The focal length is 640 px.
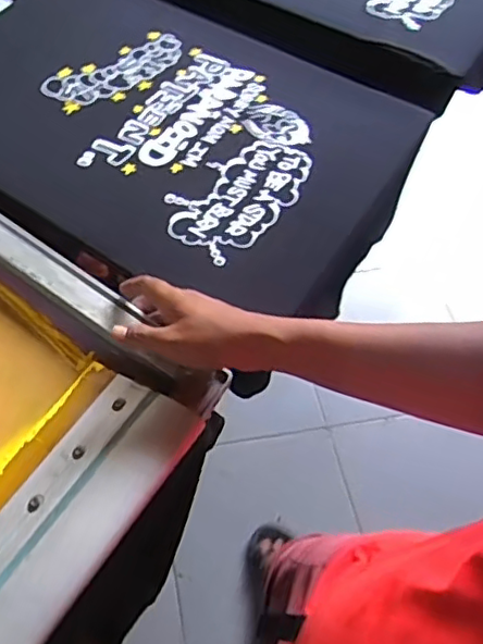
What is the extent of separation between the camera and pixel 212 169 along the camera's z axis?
740 millimetres

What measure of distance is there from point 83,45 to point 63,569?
0.82m

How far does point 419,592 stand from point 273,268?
15.79 inches

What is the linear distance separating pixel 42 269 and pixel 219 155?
261mm

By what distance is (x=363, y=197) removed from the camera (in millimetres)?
741

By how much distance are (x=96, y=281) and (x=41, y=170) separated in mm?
205

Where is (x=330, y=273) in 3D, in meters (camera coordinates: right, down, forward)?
(0.100, -0.058, 0.759)

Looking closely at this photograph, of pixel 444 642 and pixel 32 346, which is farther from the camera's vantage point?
pixel 32 346

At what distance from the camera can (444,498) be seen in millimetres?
1331

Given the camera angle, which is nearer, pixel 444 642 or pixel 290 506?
pixel 444 642

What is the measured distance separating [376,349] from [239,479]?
0.99 metres

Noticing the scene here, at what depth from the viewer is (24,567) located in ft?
1.57

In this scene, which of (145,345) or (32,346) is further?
(32,346)

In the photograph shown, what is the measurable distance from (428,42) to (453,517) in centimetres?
87.0

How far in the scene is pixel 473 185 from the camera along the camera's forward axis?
1.94 meters

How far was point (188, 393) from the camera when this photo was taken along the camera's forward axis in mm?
587

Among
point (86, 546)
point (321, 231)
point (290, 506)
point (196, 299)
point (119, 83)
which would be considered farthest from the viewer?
point (290, 506)

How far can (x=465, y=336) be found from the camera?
0.49 metres

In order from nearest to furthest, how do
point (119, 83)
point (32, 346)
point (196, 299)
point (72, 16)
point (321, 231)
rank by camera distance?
1. point (196, 299)
2. point (32, 346)
3. point (321, 231)
4. point (119, 83)
5. point (72, 16)

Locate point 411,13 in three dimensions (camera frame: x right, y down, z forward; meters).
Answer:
(0.238, -0.432, 0.890)

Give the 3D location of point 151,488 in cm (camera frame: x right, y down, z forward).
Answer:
(-7.0, 12.6, 51.0)

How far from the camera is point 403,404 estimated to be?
0.51 metres

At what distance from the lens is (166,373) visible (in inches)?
22.95
